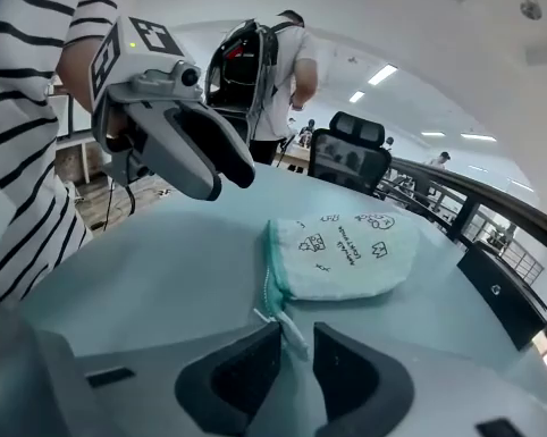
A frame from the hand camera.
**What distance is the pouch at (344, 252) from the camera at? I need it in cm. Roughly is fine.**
It's 18cm away.

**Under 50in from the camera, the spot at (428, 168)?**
yes

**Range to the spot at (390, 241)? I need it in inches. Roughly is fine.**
I'd say 6in.

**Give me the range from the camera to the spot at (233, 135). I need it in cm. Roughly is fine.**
It's roughly 17cm from the lens.

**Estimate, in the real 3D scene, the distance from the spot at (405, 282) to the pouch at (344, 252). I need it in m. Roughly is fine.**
It comes to 0.13m.

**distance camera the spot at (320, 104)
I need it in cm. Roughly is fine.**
About 414cm.

